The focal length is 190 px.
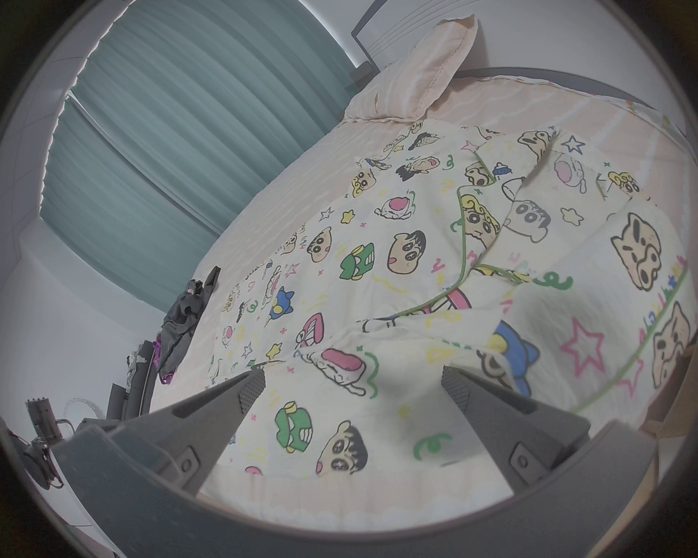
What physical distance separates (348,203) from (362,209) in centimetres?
3.5

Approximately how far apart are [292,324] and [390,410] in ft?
0.474

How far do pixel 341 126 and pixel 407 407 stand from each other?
3.577 feet

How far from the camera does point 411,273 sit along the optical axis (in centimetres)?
14.8

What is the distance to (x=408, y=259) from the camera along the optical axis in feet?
0.521

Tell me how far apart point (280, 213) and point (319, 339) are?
43.8cm

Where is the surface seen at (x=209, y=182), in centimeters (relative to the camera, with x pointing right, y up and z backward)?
(-112.0, 78.1, -119.4)

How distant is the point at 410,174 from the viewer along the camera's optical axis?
0.712ft

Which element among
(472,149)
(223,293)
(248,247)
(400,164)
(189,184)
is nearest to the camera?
(472,149)

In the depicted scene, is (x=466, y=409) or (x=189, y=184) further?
(x=189, y=184)

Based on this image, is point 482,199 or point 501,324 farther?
point 482,199

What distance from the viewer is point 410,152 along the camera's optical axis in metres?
0.246

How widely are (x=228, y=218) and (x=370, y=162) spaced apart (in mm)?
1624

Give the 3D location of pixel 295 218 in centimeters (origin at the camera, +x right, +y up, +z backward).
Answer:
(-11.7, 13.4, -39.3)

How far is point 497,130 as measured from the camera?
7.23 inches

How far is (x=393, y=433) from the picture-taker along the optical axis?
87 mm

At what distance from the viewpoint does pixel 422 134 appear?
0.808ft

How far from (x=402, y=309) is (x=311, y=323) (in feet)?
0.329

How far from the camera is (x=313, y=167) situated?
588mm

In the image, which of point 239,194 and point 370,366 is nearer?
point 370,366

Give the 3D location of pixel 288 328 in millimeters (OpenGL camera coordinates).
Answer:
(-69, -57, -208)

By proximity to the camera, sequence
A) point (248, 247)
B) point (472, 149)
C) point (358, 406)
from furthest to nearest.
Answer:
point (248, 247) → point (472, 149) → point (358, 406)

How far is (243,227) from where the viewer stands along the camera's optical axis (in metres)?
0.791
